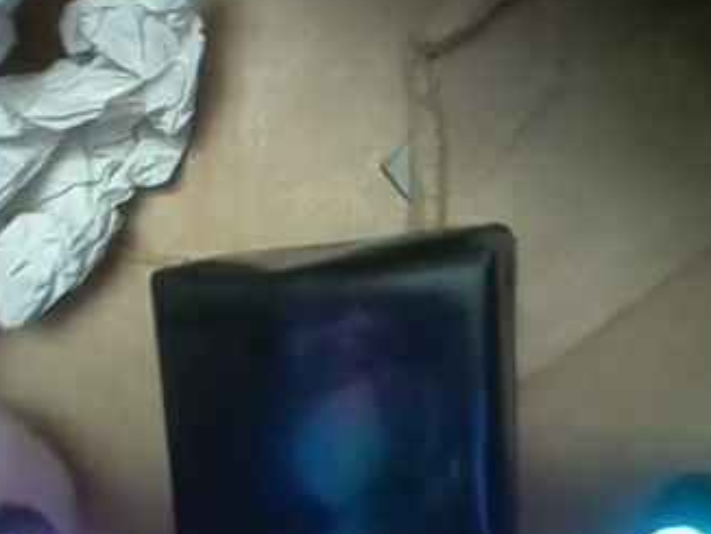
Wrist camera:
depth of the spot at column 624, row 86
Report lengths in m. The camera is 0.102 metres from the spot at column 624, row 86.
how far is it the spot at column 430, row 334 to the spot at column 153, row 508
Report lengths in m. Just about 0.054 metres.
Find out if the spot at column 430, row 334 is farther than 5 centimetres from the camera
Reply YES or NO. YES
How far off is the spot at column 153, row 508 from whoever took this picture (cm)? That's 10.1 centimetres.
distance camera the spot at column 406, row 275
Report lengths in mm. Its depth is about 75 millimetres.
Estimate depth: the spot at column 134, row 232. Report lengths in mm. The camera is 101 millimetres from the spot at column 134, row 232.
